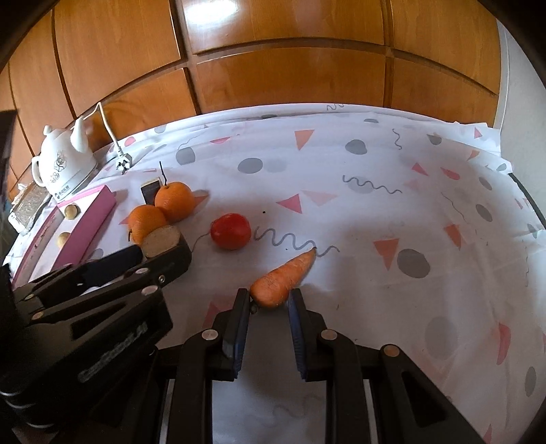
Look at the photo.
How much further from the camera does the oranges seen at (174, 200) appear to be than the carrot seen at (285, 278)? (Unit: cm) Roughly is fine. Use a full sentence.
With the carrot seen at (285, 278) set to zero depth, the oranges seen at (174, 200) sit at 5cm.

From this vantage point, how far off is point (123, 251)? (Unit: cm) Roughly is fine. Use a full sentence.
The range from the camera to point (123, 251) is 13cm.

Estimate the distance from the camera to point (175, 95). (Unit: cm) Roughly is fine. Use a full sentence.
Point (175, 95) has a depth from the camera of 33cm.

Let me know the depth of point (138, 254). (Unit: cm) Roughly is fine. Use a full sentence.
The camera sees point (138, 254) at a depth of 14cm.

